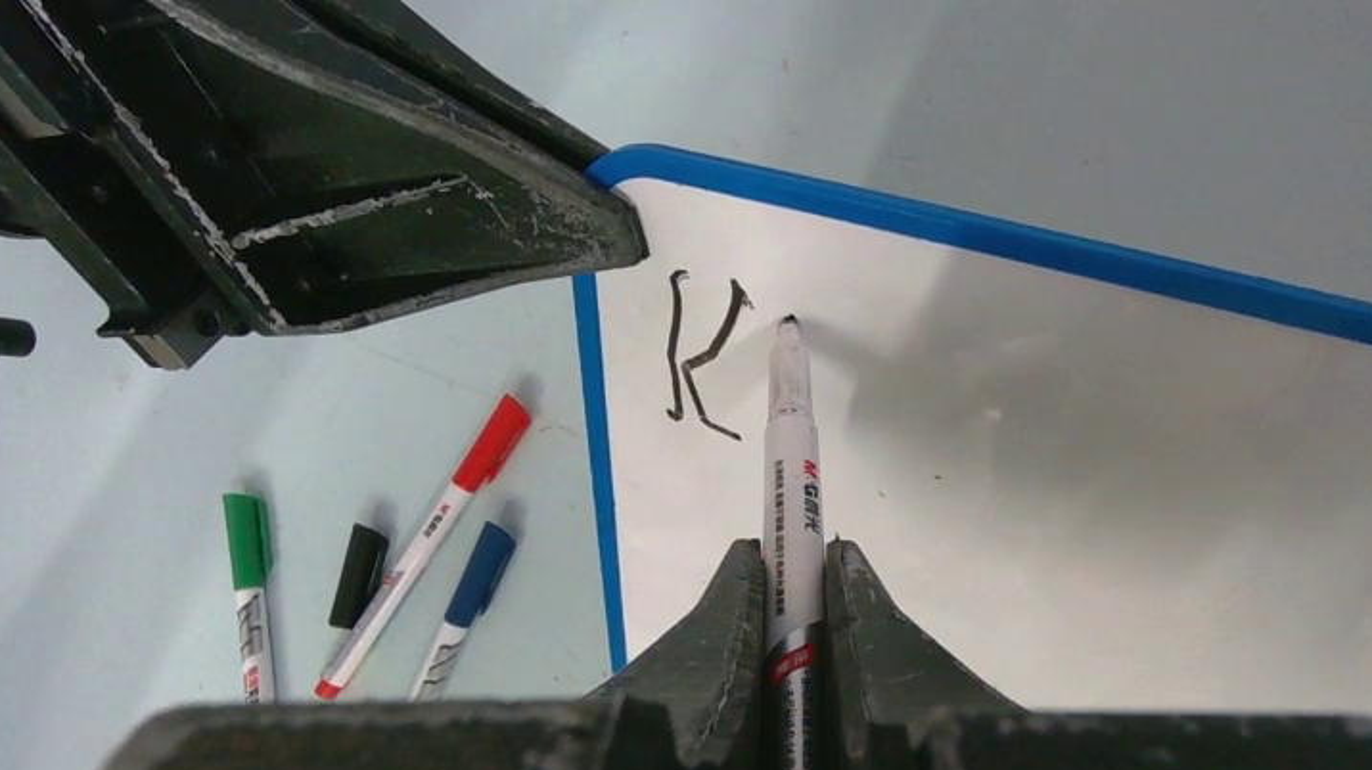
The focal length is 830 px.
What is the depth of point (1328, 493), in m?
0.162
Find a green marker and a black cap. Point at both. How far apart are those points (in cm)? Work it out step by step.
Green marker: at (240, 506), depth ≈ 34.5 cm
Black cap: at (365, 550), depth ≈ 33.5 cm
Gap in the image plane ≈ 6.1 cm
Depth gap = 34.5 - 33.5 = 1.0 cm
Total distance = sqrt(gap in the image plane^2 + depth gap^2) = sqrt(6.1^2 + 1.0^2) = 6.2 cm
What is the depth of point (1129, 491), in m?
0.175
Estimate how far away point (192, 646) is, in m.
0.346
